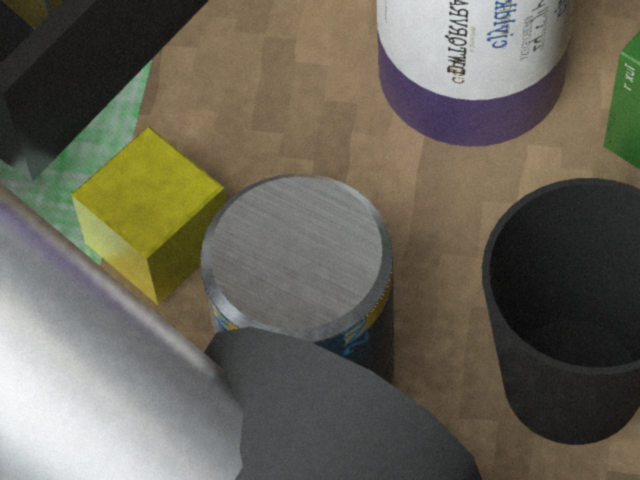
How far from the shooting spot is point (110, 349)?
568 millimetres

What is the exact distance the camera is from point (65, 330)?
0.562 meters

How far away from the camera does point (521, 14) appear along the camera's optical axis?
2.614 feet

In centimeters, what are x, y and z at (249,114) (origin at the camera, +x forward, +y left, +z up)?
(89.7, 3.3, 5.8)

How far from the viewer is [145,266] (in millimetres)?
820

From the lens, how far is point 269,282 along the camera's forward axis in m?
0.731

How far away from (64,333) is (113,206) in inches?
10.37

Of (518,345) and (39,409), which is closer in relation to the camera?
(39,409)

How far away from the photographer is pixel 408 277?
85.3 cm

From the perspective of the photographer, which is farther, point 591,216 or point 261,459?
point 591,216

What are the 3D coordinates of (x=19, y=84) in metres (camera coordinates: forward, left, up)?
(0.825, 0.129, 0.067)

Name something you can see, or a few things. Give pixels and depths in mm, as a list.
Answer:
- block [149,213]: 819 mm

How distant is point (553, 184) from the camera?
758mm

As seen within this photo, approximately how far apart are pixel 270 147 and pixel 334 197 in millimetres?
146

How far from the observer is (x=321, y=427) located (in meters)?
0.582

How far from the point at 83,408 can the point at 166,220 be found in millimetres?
264

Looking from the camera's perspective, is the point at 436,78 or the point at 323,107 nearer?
the point at 436,78

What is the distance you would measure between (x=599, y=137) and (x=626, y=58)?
0.251 feet
